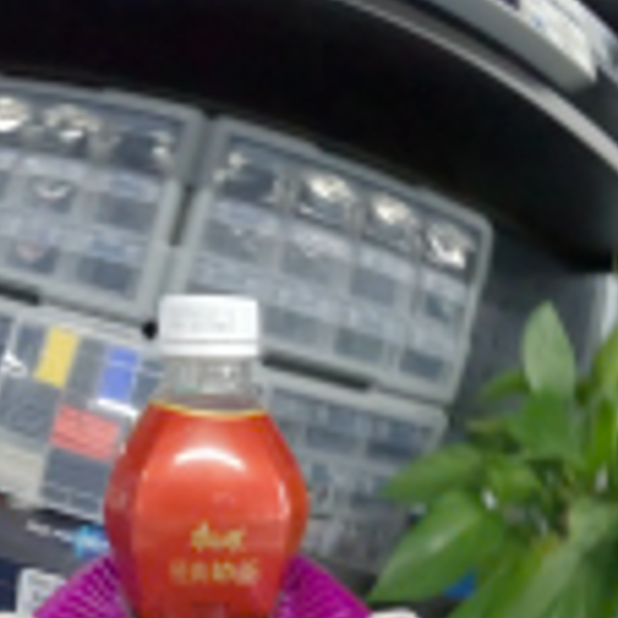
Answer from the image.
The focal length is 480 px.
The depth of the surface at x=95, y=287 is 0.349 meters.
Seen from the camera, the surface at x=555, y=451 lies at a depth of 0.243 meters.
Relative to the camera, the surface at x=429, y=150 sits at a depth of 0.474 meters.
The camera is separated from the surface at x=73, y=90 by 0.340 meters.
Measured from the camera, the surface at x=123, y=90 is 0.492 meters away.
The camera is separated from the surface at x=401, y=172 by 0.563 meters.
